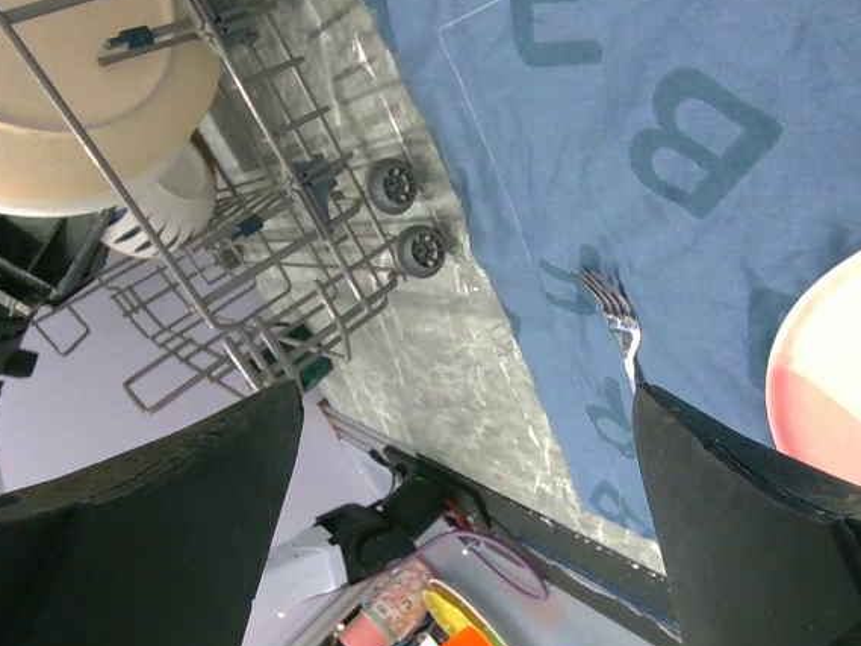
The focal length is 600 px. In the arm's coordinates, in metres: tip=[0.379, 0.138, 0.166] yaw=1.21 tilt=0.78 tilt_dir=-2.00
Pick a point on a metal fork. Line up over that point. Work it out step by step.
Metal fork: at (613, 301)
Where the gripper would land: (751, 169)
Offset right in the image ≈ -0.045 m
Offset up in the image ≈ -0.099 m
Image right, in the arm's axes = (cos(yaw), sin(yaw)) = (cos(1.21), sin(1.21)) = (0.353, 0.936)
Image up, in the arm's axes = (-sin(yaw), cos(yaw)) = (-0.936, 0.353)
Move = offset right · image right + offset up · image up = -0.045 · (0.353, 0.936) + (-0.099) · (-0.936, 0.353) = (0.077, -0.077) m
Target = tip + move = (0.379, 0.138) + (0.077, -0.077) = (0.456, 0.061) m
Distance to move = √(0.077² + (-0.077)²) = 0.109 m
Lined up already (within 0.02 m)? 0.109 ≥ 0.02, so no
